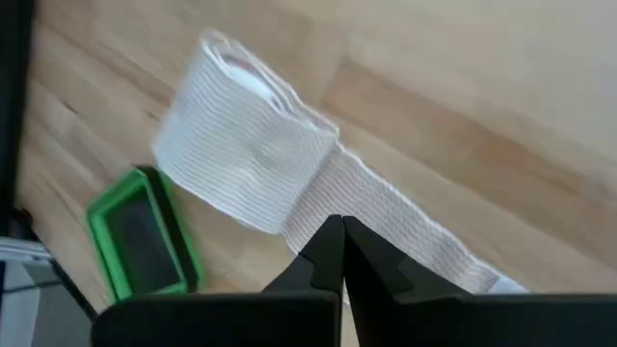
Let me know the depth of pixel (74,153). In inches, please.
13.2

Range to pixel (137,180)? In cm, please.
25.8

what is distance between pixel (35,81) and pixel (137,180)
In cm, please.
23.3

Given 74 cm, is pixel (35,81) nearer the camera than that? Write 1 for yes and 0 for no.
1

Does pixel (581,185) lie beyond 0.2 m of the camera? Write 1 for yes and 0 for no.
0

